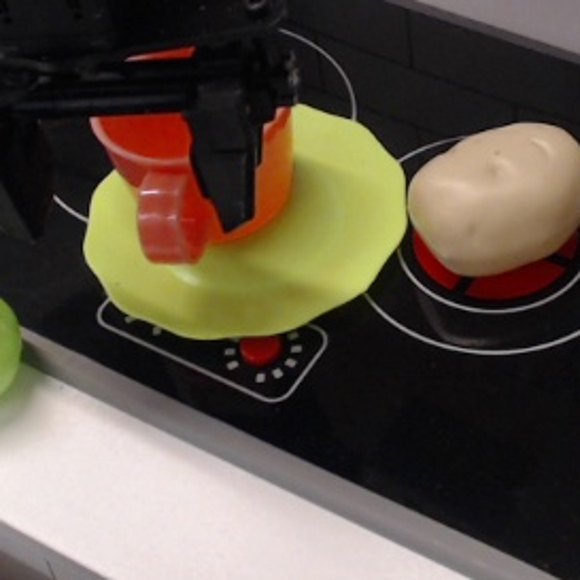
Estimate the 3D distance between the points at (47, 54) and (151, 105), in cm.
3.1
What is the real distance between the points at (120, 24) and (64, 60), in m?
0.015
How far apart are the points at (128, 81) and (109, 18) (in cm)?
2.8
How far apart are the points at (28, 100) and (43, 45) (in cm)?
2.8
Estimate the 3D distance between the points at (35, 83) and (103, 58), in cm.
3.0
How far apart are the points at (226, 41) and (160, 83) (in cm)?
2.5
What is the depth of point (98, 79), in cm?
31.8
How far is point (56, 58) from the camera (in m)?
0.298
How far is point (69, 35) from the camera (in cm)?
29.4
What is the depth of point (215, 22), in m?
0.302
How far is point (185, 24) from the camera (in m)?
0.302
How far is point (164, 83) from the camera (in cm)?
31.6
